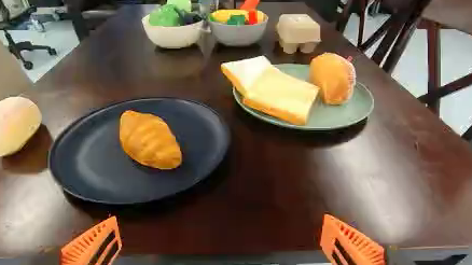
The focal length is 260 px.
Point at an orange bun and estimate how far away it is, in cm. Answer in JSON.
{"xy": [333, 79], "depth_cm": 45.4}
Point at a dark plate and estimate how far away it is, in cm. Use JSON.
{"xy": [80, 162], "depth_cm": 35.6}
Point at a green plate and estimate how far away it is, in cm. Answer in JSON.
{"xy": [339, 117], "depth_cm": 44.0}
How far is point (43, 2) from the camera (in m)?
3.135
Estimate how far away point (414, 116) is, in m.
0.450
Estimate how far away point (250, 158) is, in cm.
37.0
